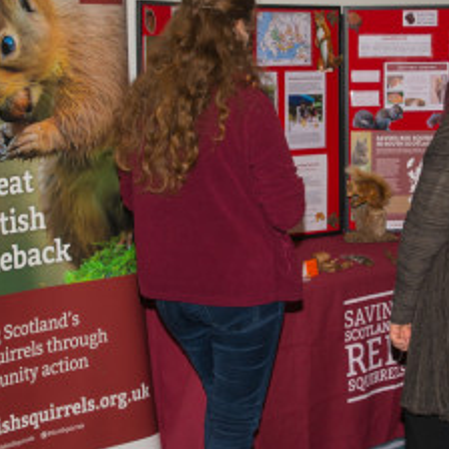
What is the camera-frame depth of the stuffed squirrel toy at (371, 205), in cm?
359.0
